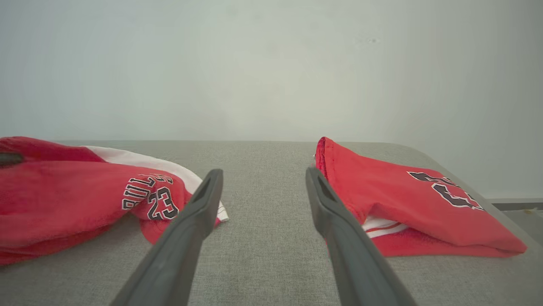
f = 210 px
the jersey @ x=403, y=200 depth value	22.3 cm
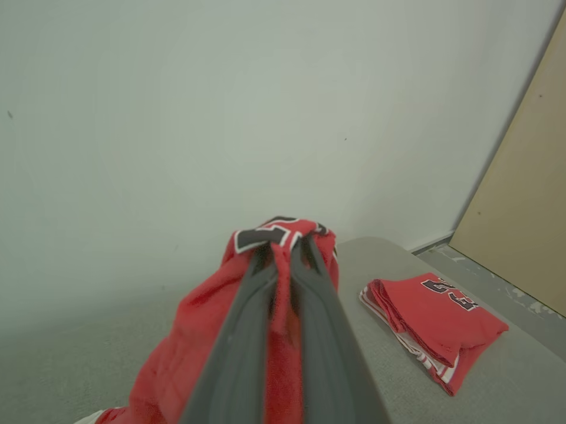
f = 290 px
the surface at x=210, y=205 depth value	54.8 cm
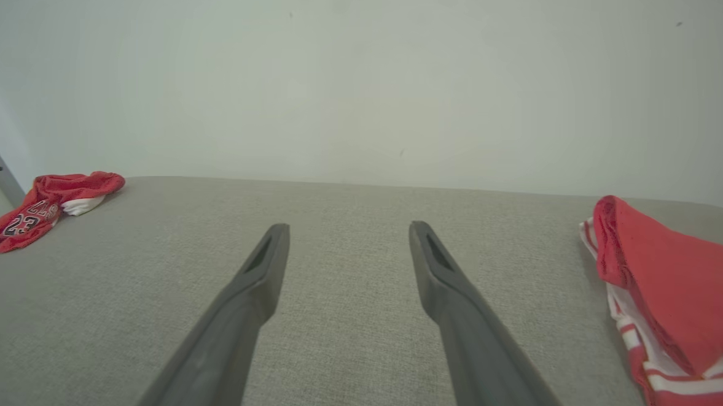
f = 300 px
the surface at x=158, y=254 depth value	31.3 cm
